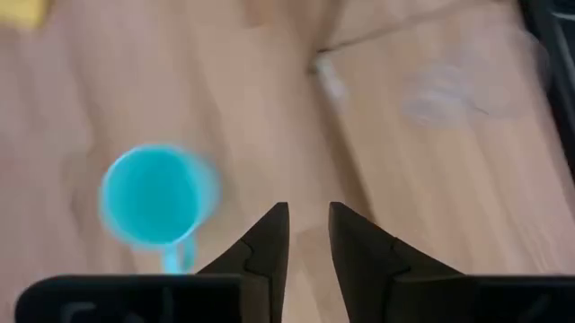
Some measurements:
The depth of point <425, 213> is 30.8 cm.
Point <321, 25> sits 35.3 cm from the camera.
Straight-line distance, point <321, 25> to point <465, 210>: 27.1 cm.
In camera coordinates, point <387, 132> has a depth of 30.7 cm.
